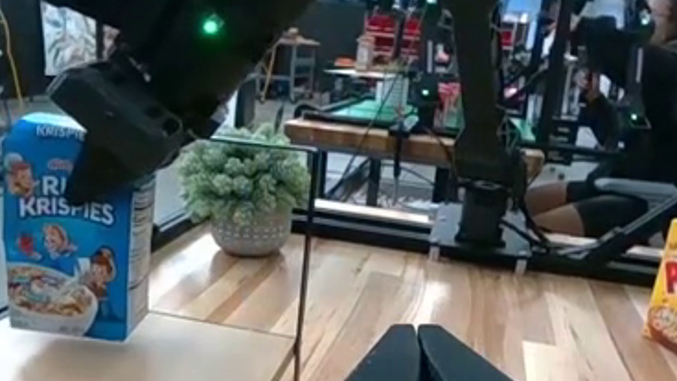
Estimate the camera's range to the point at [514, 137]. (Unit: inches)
It's 27.8 in away.

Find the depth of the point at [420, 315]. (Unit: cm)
Estimated at 58.3 cm.

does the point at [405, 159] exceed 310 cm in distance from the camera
No.

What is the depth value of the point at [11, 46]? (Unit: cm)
I'd estimate 452.7 cm.

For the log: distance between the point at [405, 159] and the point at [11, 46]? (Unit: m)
roughly 3.862 m

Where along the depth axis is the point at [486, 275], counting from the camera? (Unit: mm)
Roughly 710 mm from the viewpoint.

